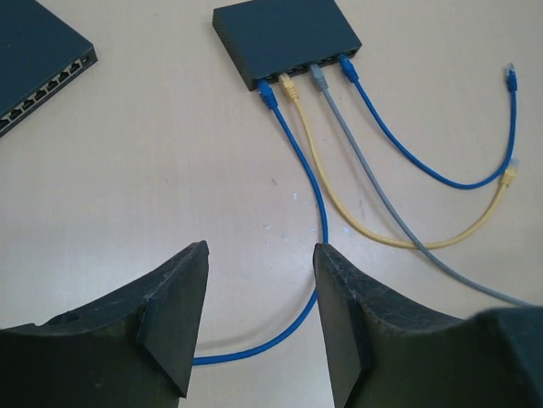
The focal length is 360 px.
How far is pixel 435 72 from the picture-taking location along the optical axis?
499 mm

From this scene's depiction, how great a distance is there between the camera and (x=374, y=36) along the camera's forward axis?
19.33 inches

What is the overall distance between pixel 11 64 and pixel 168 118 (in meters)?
0.146

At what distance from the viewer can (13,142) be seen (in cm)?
33.7

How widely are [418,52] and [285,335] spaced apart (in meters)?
0.421

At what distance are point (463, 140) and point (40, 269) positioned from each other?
50.3 centimetres

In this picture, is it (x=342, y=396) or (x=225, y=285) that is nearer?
(x=342, y=396)

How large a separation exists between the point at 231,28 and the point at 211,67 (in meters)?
0.050

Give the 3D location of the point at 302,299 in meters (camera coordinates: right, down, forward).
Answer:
(0.031, 0.095, 0.356)

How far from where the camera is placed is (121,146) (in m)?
0.359

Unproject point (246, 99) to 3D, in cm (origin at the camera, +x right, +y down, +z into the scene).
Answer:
(-2.9, -11.8, 41.1)

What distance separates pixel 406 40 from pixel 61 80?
1.435ft

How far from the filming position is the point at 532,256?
1.445ft

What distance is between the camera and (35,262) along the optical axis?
1.019ft

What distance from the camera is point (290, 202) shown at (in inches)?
15.18

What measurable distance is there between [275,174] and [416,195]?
0.174 meters

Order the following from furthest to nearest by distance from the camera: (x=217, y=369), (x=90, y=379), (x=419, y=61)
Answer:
1. (x=419, y=61)
2. (x=217, y=369)
3. (x=90, y=379)

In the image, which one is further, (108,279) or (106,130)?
(106,130)

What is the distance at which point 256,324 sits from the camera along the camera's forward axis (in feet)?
1.111

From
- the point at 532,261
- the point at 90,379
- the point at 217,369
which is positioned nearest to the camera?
the point at 90,379

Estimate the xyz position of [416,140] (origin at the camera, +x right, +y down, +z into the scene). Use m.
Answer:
(0.183, -0.080, 0.452)

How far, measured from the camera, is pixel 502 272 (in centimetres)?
42.3

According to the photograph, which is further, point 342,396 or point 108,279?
point 108,279
